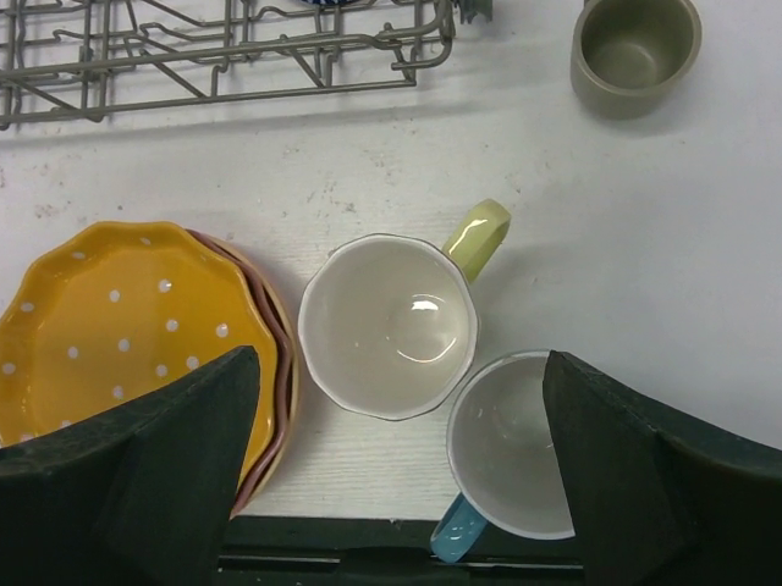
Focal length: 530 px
> Pushing a blind up over this picture from the bottom, which disappears first: the pale-yellow mug at (389, 322) or the grey mug at (635, 50)?
the pale-yellow mug
> Which way would a fan aimed from the grey mug at (635, 50) at the blue mug at (508, 446) push the air, left or right as seen by the camera?
left
> If a wiper moved leftward across the whole photo, which would it pass later, the pale-yellow mug at (389, 322) or the blue mug at (508, 446)?
the pale-yellow mug
